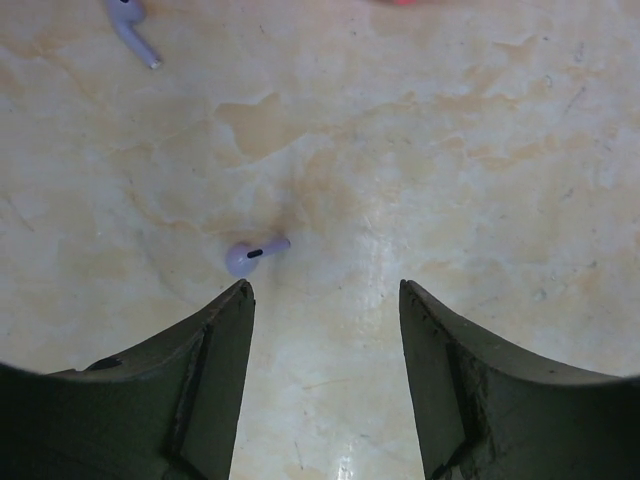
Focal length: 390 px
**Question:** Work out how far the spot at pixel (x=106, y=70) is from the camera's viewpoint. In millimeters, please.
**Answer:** 169 mm

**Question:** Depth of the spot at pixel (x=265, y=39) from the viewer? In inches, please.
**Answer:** 7.2 in

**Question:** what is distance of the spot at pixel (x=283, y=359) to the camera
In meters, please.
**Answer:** 0.215 m

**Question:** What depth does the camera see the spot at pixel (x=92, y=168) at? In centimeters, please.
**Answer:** 17.5 cm

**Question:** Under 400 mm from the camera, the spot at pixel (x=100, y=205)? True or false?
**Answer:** true

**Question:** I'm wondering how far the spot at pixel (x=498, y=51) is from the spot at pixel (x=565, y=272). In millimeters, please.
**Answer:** 143 mm

